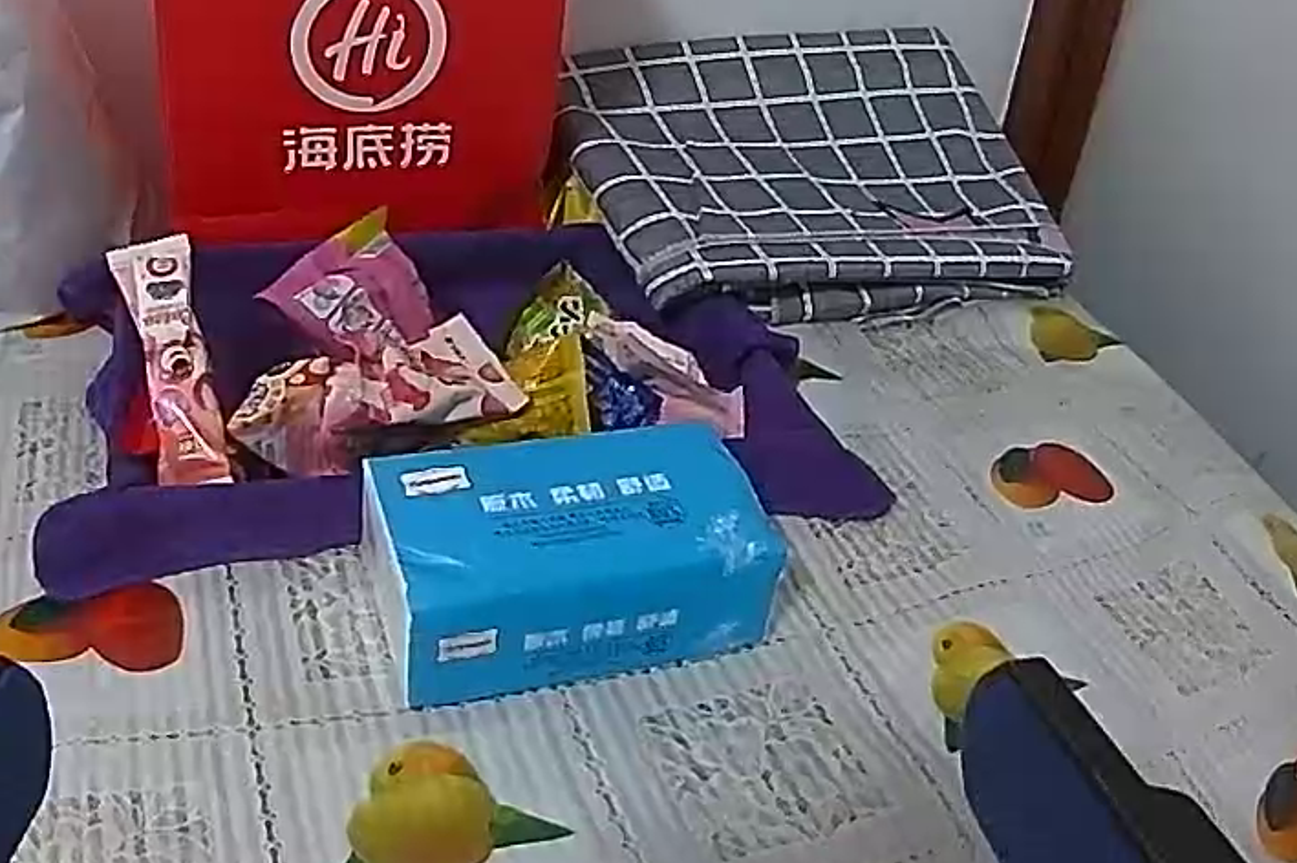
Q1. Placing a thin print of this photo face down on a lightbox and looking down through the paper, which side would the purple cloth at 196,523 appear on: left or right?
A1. right

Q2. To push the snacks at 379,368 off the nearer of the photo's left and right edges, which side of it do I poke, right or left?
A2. right

